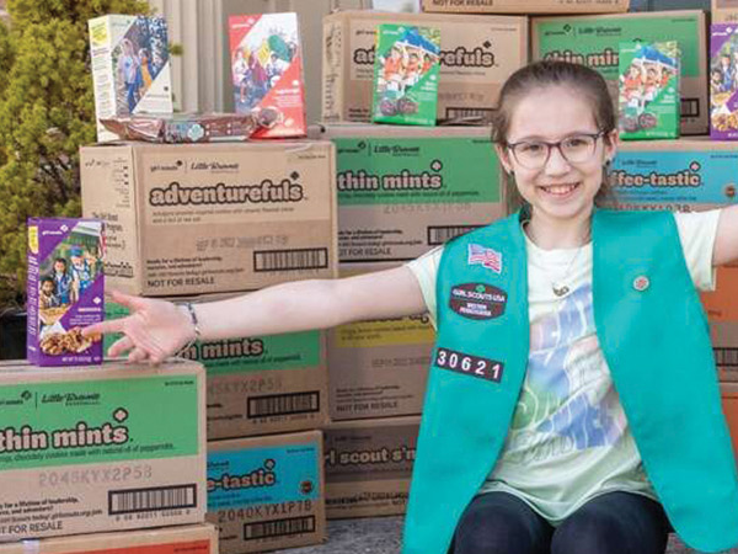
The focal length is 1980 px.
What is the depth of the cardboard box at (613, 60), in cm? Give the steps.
Edges: (532, 55), (706, 55)
True size ≈ 38.6 cm
Size in the image = 706 − 532 = 174 px
Depth = focal length × true size ÷ size in the image = 1980 × 38.6 ÷ 174 = 439.2 cm
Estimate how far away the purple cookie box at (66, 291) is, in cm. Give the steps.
Edges: (65, 217), (64, 366)
True size ≈ 23.5 cm
Size in the image = √((65 − 64)² + (366 − 217)²) = 149 px
Depth = focal length × true size ÷ size in the image = 1980 × 23.5 ÷ 149 = 312.3 cm
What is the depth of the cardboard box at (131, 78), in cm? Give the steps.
Edges: (106, 15), (117, 140)
True size ≈ 22.7 cm
Size in the image = √((117 − 106)² + (140 − 15)²) = 125 px
Depth = focal length × true size ÷ size in the image = 1980 × 22.7 ÷ 125 = 359.6 cm
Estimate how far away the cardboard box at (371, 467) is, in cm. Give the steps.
Edges: (372, 418), (372, 517)
True size ≈ 20.3 cm
Size in the image = 517 − 418 = 99 px
Depth = focal length × true size ÷ size in the image = 1980 × 20.3 ÷ 99 = 406.0 cm
